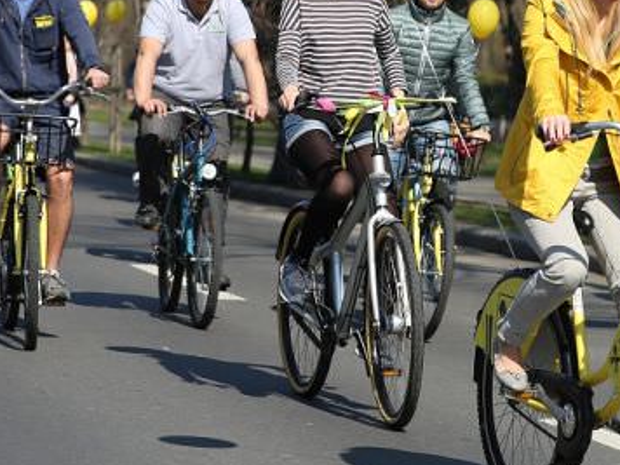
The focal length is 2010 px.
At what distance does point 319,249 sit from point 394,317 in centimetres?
72

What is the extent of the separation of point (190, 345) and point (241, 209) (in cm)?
1051

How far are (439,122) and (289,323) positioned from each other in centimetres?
367

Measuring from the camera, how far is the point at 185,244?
1052 centimetres

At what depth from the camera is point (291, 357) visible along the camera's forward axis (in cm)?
826

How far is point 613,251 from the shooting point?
5817mm

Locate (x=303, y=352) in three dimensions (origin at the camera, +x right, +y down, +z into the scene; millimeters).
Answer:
(-23, 484, 8190)

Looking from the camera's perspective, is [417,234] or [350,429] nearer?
[350,429]

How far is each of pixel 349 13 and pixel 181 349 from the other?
187cm

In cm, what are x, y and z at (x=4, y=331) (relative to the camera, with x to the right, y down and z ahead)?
(-148, 48, 997)

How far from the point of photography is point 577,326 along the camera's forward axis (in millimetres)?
5874

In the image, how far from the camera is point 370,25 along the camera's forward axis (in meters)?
8.83

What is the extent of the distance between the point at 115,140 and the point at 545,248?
25.7 metres

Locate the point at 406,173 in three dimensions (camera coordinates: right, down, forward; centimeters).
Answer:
(48, -30, 1011)

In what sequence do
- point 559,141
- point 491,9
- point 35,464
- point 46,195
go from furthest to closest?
point 491,9, point 46,195, point 35,464, point 559,141

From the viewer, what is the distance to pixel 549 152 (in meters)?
5.62

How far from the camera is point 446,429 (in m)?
7.57

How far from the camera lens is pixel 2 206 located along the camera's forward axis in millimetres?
9503

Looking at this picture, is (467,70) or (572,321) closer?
(572,321)

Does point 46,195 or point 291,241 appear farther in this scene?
point 46,195

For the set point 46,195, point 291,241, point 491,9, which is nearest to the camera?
point 291,241

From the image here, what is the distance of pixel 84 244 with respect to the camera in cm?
1527

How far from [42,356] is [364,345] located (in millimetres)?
2205
